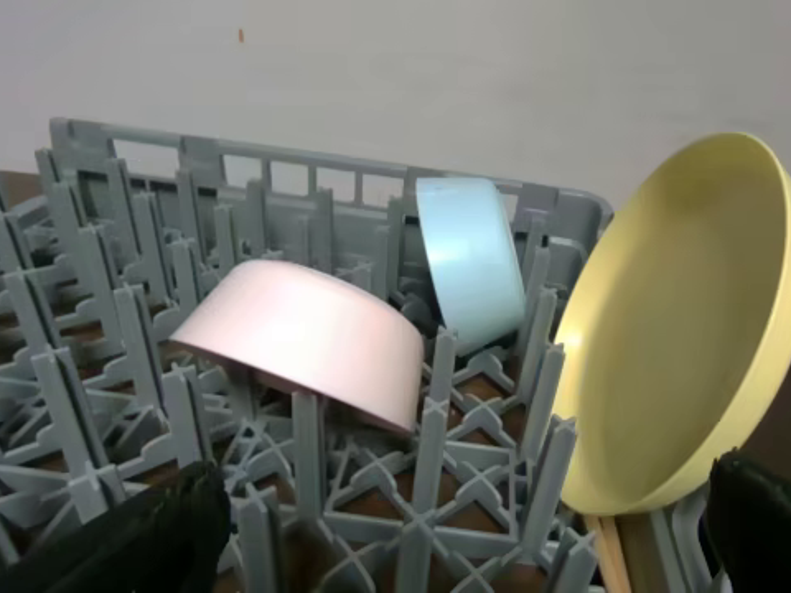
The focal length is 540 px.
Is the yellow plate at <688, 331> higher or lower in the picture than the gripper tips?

higher

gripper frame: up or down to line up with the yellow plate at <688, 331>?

down

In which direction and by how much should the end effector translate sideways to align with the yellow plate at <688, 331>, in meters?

0.107 meters to the right

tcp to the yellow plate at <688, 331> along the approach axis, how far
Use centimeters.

14.7 centimeters

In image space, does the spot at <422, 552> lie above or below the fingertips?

below

